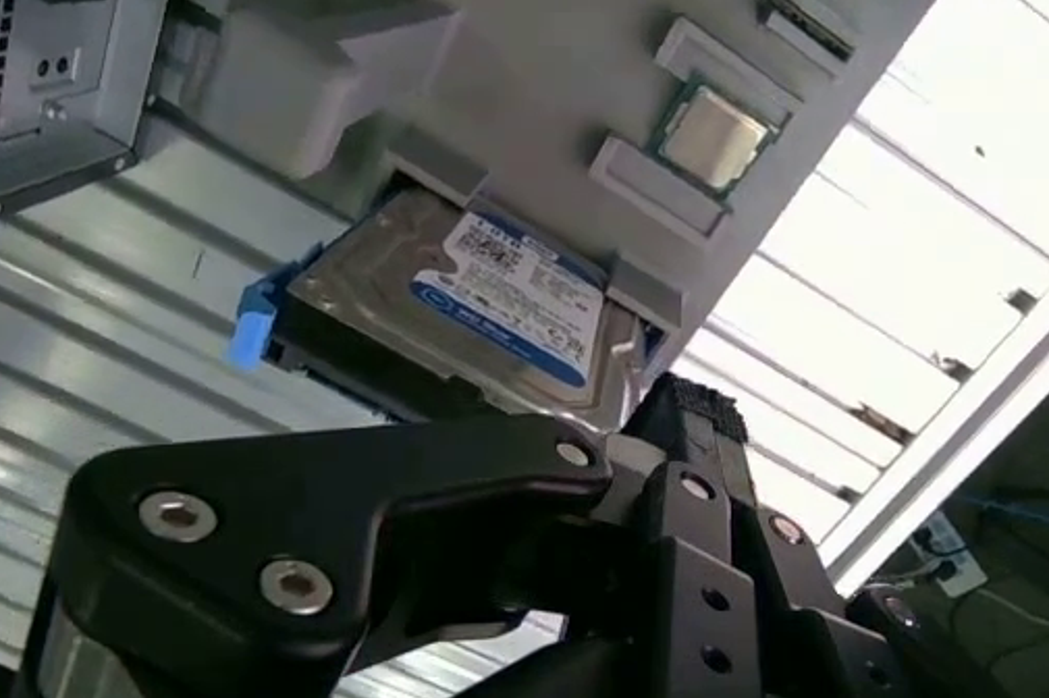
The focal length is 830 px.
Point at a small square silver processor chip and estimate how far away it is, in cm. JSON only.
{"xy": [713, 140], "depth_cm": 31.1}
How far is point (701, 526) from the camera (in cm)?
11.2
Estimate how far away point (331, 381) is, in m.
0.22
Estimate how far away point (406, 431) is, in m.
0.10
